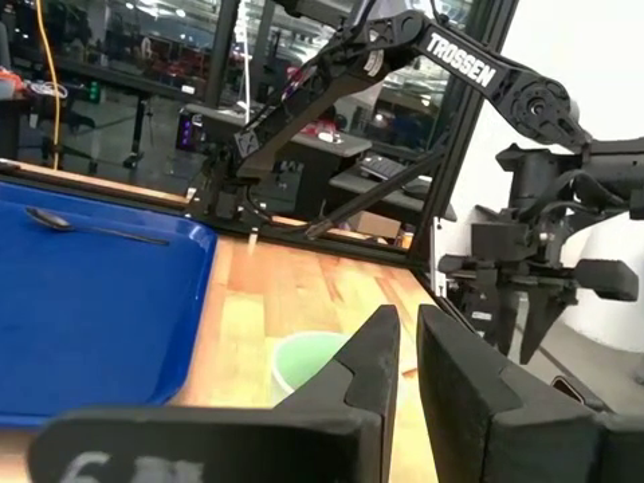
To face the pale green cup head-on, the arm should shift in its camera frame down.
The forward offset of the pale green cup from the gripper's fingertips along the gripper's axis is 152 millimeters.
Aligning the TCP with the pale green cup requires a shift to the left.
